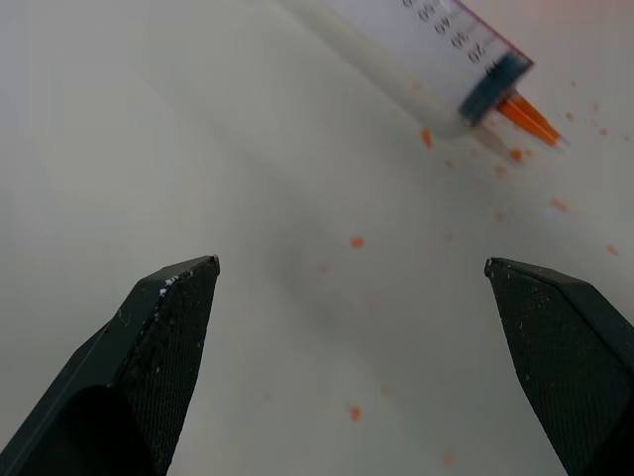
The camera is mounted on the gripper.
Q: closest to cam between the spot at pixel <280, 288> and the spot at pixel <341, 69>?
A: the spot at pixel <280, 288>
Q: Guess how far the spot at pixel <479, 158> is from the lens. Roughly is fine.
A: 8 inches
Q: How much distance separates the camera from the spot at pixel <336, 78>? Roughly is fine.
A: 8 inches
Q: Is the spot at pixel <97, 340> nearer to the camera than the spot at pixel <332, 75>, or the other way round?
A: the spot at pixel <97, 340>
Q: Checking: how far is the spot at pixel <280, 288> from the spot at pixel <341, 69>? Roughly is fine.
A: 5 inches
Q: Between the spot at pixel <336, 78> and the spot at pixel <317, 294>, what's the distance? Roughly is fine.
A: 4 inches
Q: Estimate the camera's range to the spot at pixel <317, 294>. Roughly is fine.
A: 6 inches
